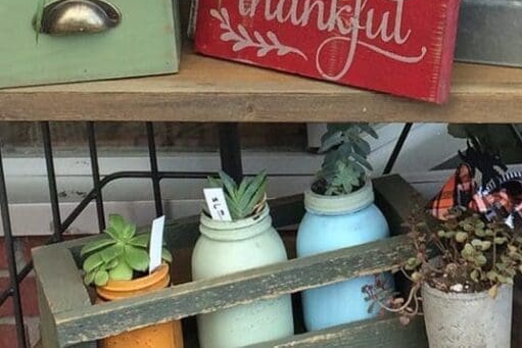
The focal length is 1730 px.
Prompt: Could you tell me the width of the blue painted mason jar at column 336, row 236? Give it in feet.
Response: I'd put it at 0.4 ft.

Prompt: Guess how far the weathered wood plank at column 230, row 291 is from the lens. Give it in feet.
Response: It's roughly 6.4 ft from the lens.

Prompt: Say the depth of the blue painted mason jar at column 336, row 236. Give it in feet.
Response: Looks like 6.6 ft.

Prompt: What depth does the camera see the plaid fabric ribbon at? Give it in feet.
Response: 6.5 ft from the camera.

